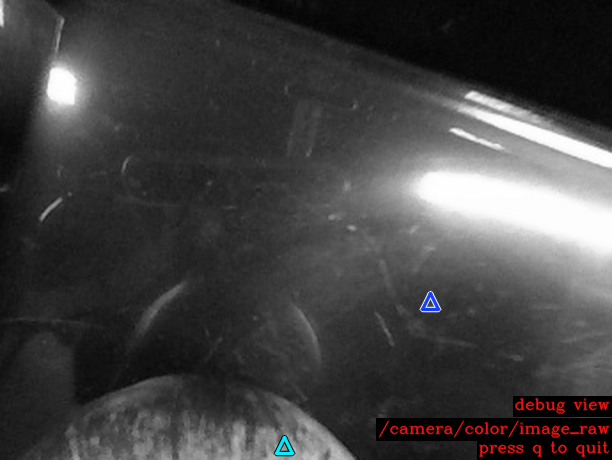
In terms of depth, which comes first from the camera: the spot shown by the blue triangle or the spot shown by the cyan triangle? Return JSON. {"value": "spot shown by the cyan triangle"}
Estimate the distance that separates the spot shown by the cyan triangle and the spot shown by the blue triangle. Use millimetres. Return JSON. {"value_mm": 90}
